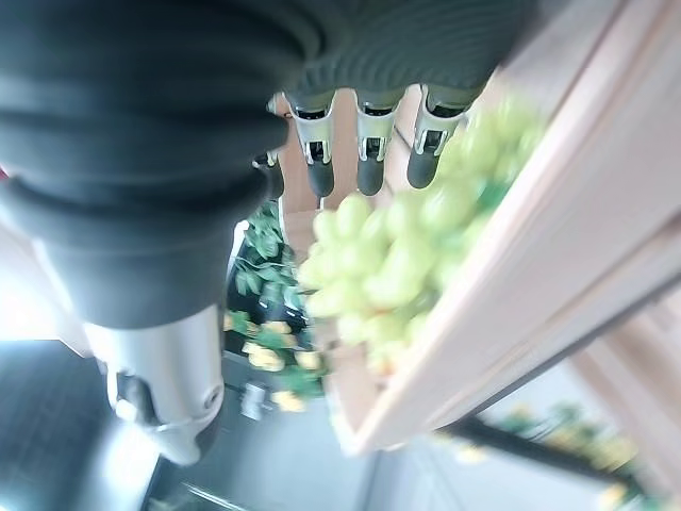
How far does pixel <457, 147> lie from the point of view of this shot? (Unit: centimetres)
Roughly 20.6 cm.
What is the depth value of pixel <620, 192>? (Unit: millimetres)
Looks like 99 mm.
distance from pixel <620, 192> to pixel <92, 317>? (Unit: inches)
5.6 in or so.
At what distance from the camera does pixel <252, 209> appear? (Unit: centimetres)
Close to 6.7 cm.
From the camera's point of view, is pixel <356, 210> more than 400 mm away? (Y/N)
N
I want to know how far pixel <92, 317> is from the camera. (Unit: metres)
I'd estimate 0.069 m.
